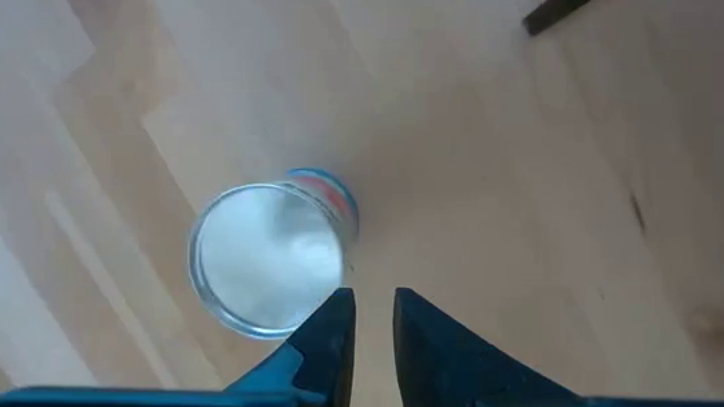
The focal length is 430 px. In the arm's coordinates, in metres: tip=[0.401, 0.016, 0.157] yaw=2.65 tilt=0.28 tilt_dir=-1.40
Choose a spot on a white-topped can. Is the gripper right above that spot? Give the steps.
White-topped can: at (268, 260)
Spot straight below the gripper: (394, 227)
Offset right in the image ≈ -0.049 m
Offset up in the image ≈ -0.004 m
Image right, in the arm's axes = (cos(yaw), sin(yaw)) = (cos(2.65), sin(2.65)) = (-0.882, 0.472)
Image up, in the arm's axes = (-sin(yaw), cos(yaw)) = (-0.472, -0.882)
Move = offset right * image right + offset up * image up = -0.049 * (-0.882, 0.472) + (-0.004) * (-0.472, -0.882) = (0.045, -0.020) m
New position = tip + move = (0.401, 0.016) + (0.045, -0.020) = (0.446, -0.004) m
Distance to move = sqrt(0.045^2 + (-0.020)^2) = 0.049 m
Lined up (within 0.02 m)? 0.049 >= 0.02, so no
